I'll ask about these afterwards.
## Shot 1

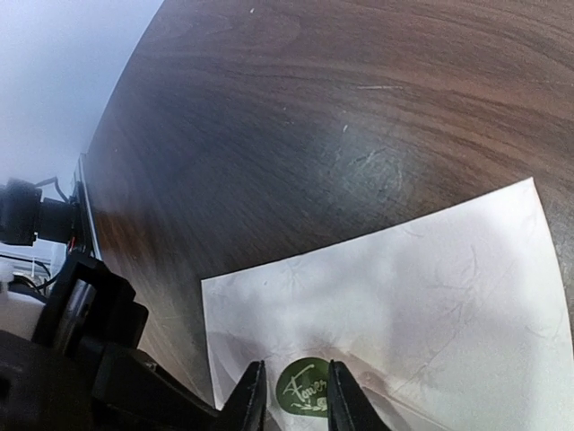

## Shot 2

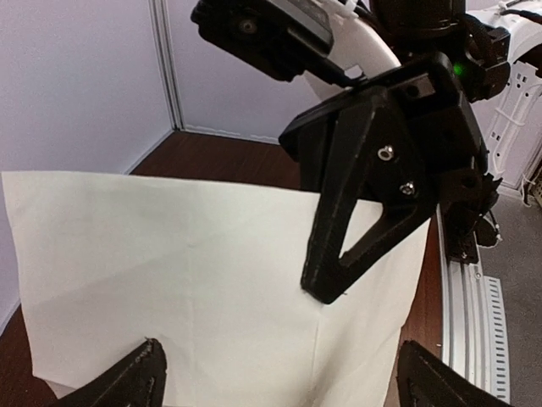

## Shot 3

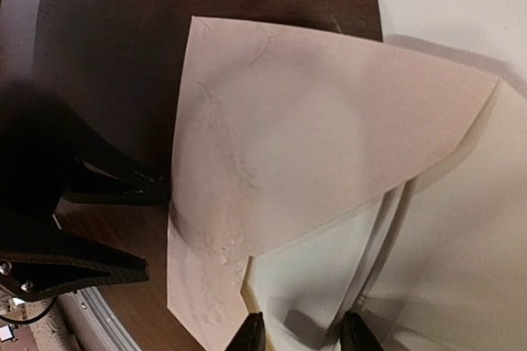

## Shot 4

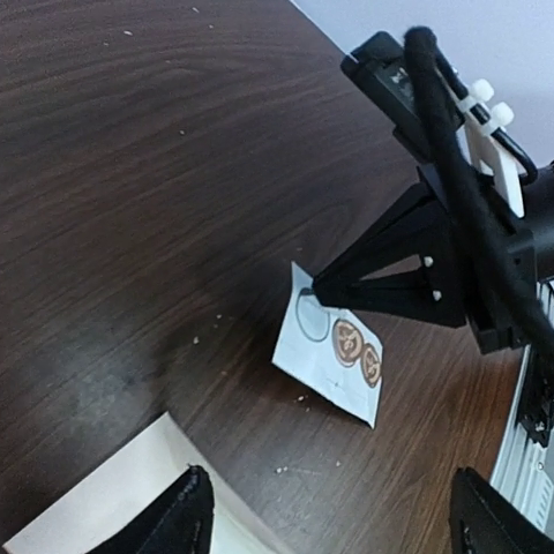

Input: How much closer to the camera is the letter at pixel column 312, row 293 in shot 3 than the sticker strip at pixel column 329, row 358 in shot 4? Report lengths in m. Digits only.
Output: 0.136
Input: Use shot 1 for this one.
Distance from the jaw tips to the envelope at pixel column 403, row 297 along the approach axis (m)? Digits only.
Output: 0.014
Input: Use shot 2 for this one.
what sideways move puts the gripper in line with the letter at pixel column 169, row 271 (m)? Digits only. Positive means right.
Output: -0.033
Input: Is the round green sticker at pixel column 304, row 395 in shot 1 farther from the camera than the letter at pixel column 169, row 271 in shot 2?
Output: yep
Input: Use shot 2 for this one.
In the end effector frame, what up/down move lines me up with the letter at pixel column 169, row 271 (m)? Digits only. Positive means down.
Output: -0.039
